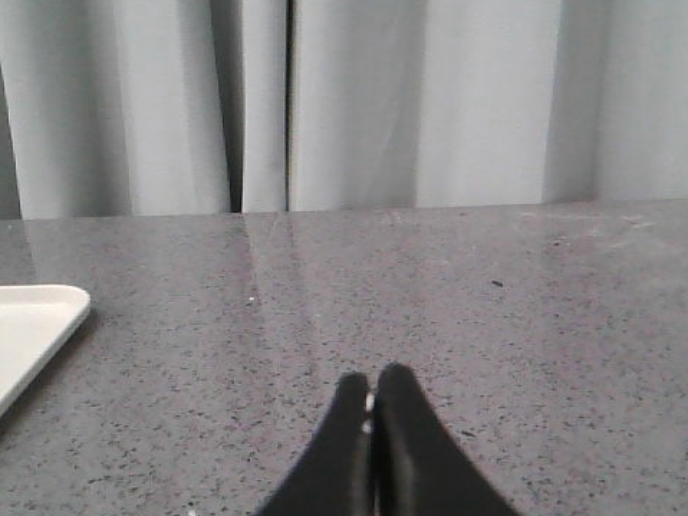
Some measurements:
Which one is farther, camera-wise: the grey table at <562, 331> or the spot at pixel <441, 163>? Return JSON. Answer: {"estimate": "spot at pixel <441, 163>"}
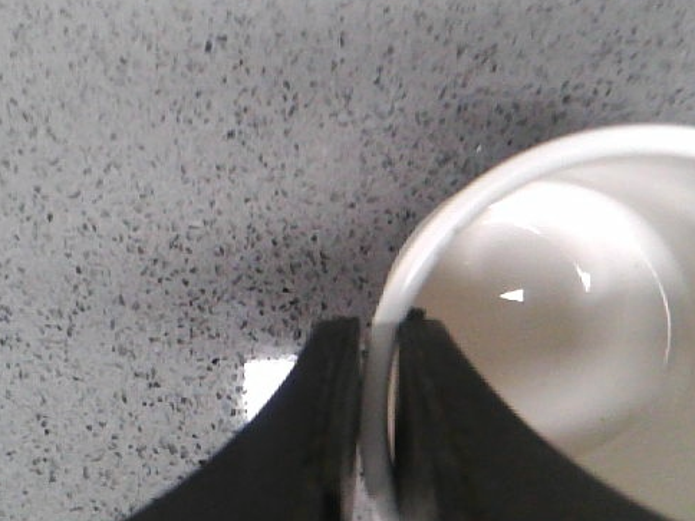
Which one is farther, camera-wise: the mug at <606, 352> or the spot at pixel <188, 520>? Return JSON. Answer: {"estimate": "mug at <606, 352>"}
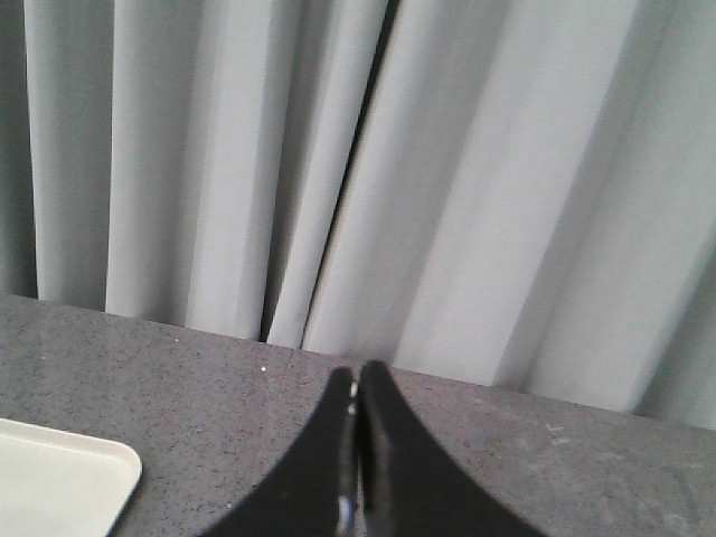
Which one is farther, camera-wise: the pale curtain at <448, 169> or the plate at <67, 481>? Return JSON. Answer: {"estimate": "pale curtain"}
